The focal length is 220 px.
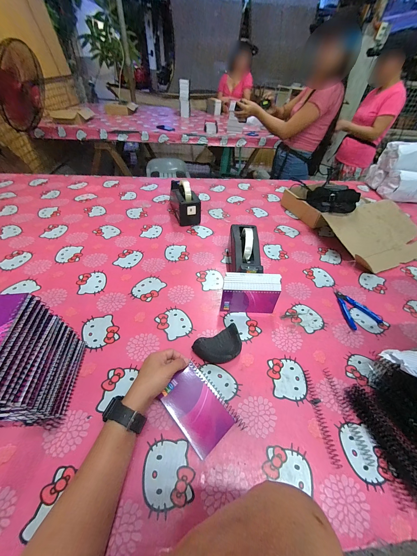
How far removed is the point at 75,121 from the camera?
5.789 ft

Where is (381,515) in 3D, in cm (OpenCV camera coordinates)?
(24.6, 33.8, 30.8)

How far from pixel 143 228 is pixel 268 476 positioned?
721 mm

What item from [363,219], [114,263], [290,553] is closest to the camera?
[290,553]

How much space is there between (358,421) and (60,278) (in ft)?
2.426

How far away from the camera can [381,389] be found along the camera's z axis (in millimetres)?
398

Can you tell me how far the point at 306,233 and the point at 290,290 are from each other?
1.030 feet

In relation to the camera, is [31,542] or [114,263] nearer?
[31,542]

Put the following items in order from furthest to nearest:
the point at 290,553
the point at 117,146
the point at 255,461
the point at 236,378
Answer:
the point at 117,146
the point at 236,378
the point at 255,461
the point at 290,553

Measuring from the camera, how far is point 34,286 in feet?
1.833

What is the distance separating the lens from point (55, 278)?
1.914ft

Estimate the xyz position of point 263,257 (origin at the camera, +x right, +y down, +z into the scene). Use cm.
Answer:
(17.5, -6.6, 68.9)

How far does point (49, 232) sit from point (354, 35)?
1.589 meters

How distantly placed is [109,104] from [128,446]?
106.97 inches

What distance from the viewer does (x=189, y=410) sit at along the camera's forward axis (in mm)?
374

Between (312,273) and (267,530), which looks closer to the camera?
(267,530)

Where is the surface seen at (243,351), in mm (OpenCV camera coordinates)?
(75, 158, 465)

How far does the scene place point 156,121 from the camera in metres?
2.046

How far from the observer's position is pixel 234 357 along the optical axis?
439 mm

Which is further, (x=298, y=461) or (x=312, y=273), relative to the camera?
(x=312, y=273)

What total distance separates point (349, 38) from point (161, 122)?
1528 mm

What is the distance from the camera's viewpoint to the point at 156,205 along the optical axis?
888mm

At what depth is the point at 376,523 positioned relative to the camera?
302 mm
